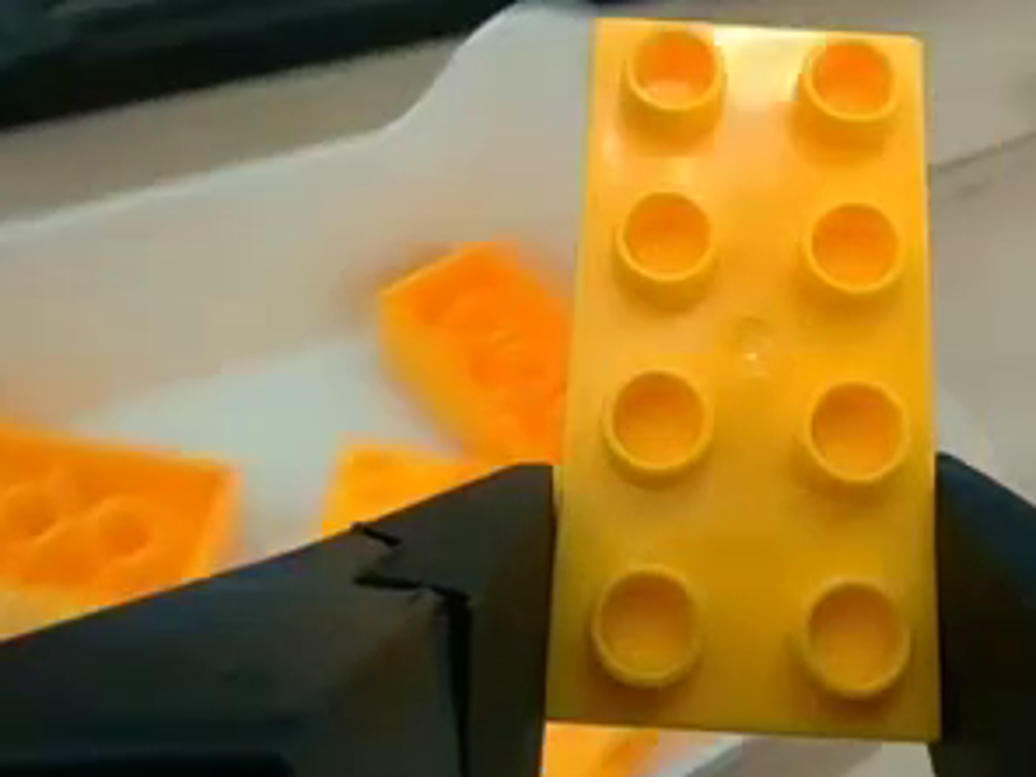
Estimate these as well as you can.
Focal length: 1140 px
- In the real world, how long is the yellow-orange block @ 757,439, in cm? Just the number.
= 6
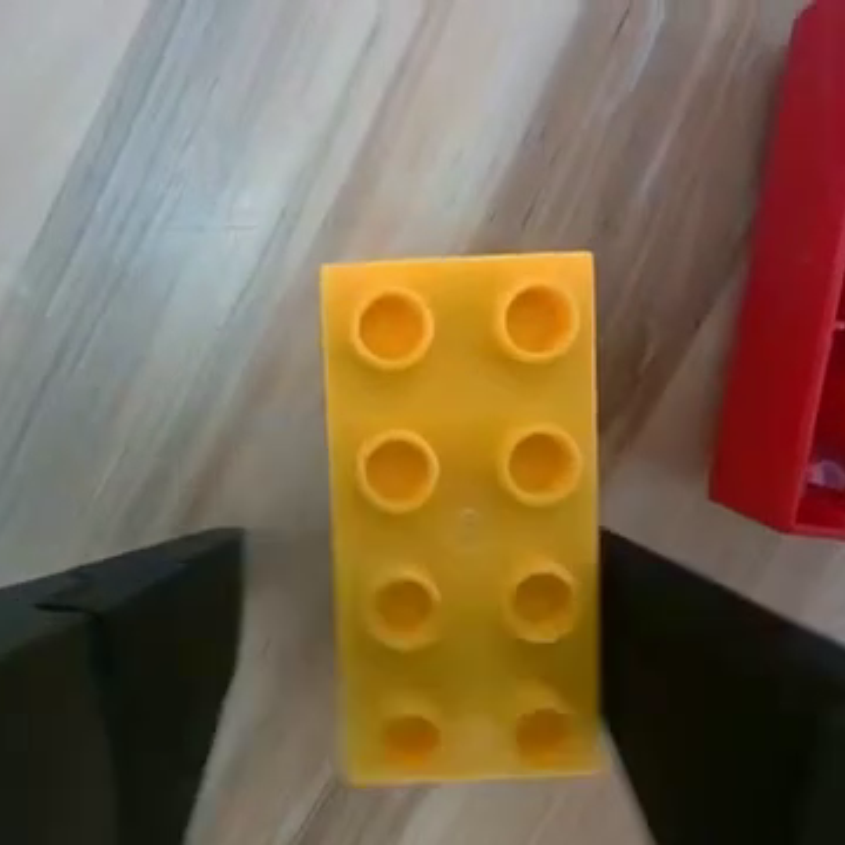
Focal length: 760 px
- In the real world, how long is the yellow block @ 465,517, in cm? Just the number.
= 6
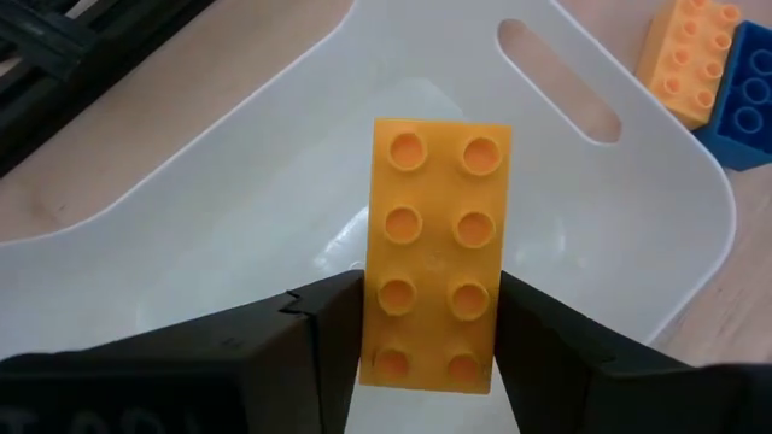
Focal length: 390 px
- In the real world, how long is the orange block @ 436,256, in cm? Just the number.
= 6
